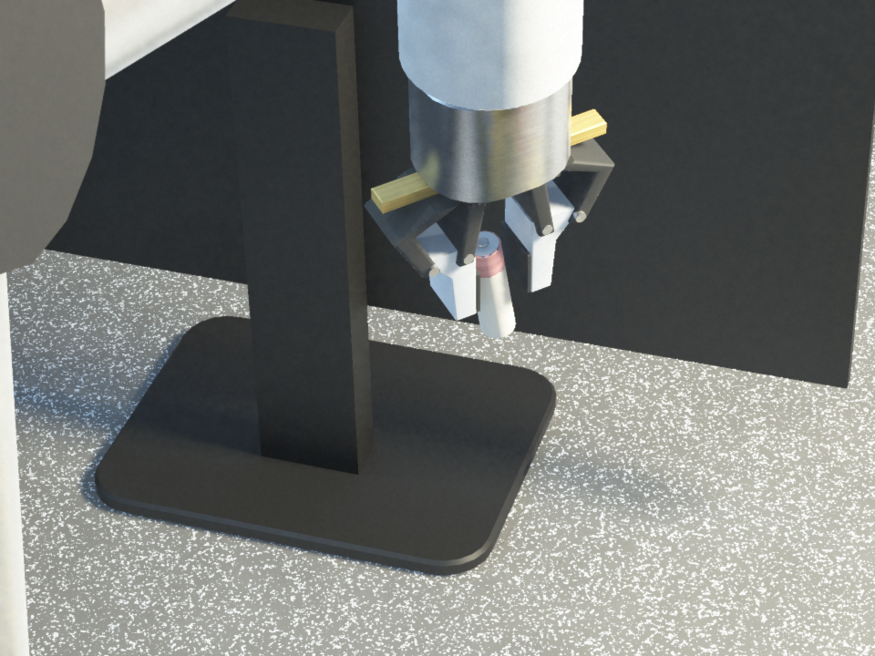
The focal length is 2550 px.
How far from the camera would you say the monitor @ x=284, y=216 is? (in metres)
1.26 metres
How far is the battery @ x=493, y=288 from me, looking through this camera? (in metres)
1.01 metres
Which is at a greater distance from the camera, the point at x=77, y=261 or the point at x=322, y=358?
The point at x=77, y=261
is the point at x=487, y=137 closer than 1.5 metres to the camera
Yes
